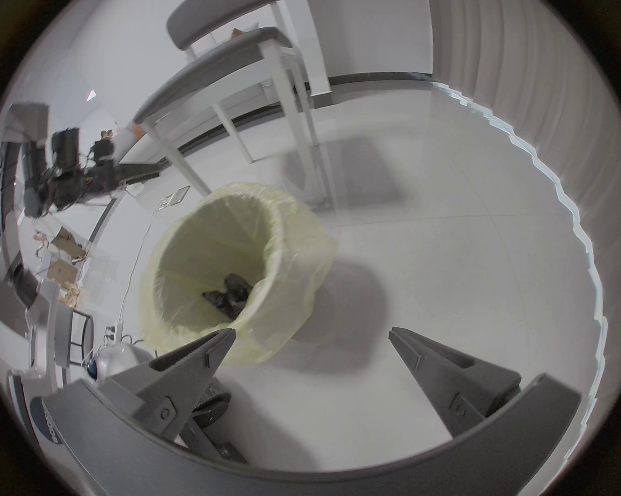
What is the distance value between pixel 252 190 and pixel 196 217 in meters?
0.116

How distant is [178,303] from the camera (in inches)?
7.73

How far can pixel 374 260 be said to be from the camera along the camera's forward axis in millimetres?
381

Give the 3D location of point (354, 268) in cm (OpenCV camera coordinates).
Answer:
(10.3, 4.8, 38.4)

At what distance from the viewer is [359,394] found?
0.837 feet

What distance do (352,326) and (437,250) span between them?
27.5cm

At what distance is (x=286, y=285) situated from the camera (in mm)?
162

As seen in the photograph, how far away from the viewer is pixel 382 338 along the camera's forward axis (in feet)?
0.978

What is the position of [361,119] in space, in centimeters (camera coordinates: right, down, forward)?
(27.4, -68.8, 74.1)

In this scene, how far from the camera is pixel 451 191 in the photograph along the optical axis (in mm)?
412

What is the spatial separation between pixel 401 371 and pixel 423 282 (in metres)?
0.193

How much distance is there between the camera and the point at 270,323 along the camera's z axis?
0.494ft

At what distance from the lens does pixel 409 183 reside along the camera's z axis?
1.519 ft

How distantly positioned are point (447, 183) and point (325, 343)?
593 mm

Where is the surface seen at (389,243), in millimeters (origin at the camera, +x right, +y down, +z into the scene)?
(197, -12, 391)

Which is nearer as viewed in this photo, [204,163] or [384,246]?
[384,246]

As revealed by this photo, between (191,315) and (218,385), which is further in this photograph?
(218,385)

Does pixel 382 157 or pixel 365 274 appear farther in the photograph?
pixel 382 157

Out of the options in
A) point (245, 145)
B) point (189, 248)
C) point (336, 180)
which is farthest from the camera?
point (245, 145)

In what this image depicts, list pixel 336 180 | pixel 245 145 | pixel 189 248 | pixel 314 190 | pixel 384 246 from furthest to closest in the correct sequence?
pixel 245 145, pixel 336 180, pixel 314 190, pixel 384 246, pixel 189 248

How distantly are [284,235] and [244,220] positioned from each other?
11.8cm

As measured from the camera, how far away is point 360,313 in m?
0.333

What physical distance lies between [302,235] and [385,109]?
1.080 m
